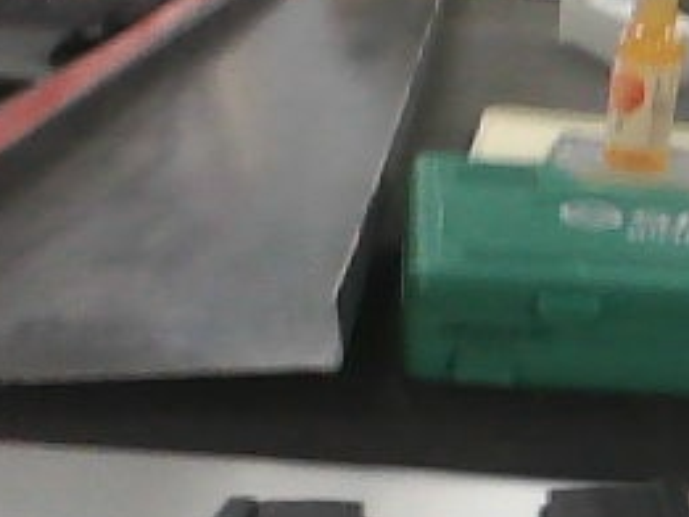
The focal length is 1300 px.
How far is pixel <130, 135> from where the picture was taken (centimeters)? 117.8 cm.
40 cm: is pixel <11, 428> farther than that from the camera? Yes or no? Yes.
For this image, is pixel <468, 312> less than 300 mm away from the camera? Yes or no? No.
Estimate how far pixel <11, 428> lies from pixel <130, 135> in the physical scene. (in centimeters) 46.7 cm.
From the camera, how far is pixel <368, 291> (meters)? 0.837 m.
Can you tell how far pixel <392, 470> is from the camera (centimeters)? 73.9 cm.
